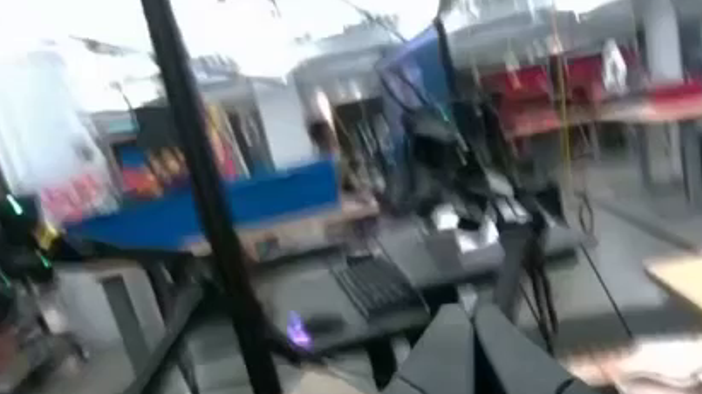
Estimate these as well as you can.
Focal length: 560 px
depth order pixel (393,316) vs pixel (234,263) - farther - Pixel (393,316)
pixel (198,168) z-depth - 82.5 cm
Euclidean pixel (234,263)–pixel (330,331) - 45.9 cm
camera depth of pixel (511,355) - 7.8 cm
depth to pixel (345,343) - 119.0 cm
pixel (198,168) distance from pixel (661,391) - 71.3 cm
